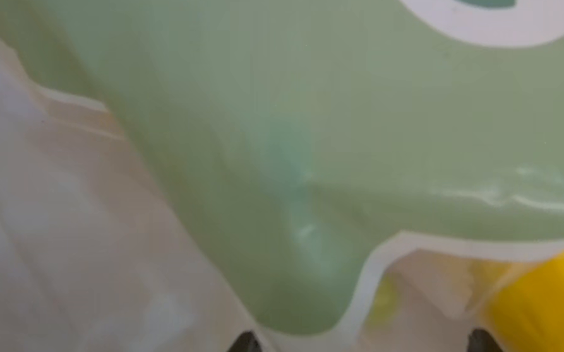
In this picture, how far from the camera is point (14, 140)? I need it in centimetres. 14.5 cm
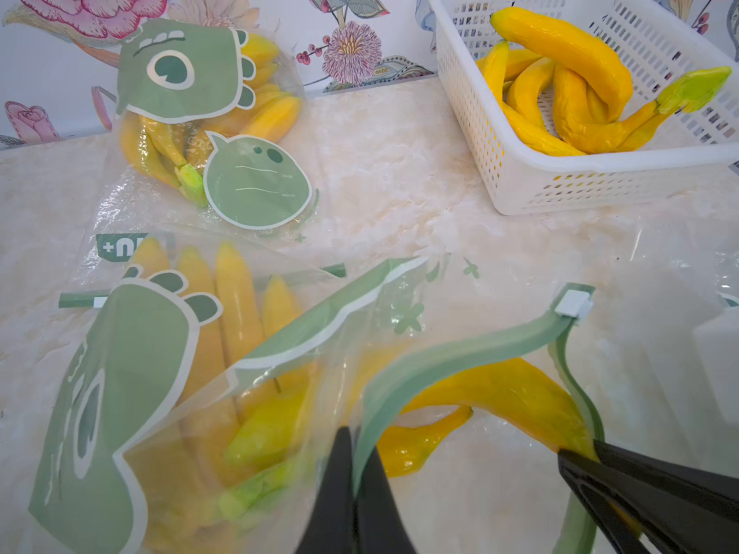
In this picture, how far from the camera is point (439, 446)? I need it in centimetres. 24.3 cm
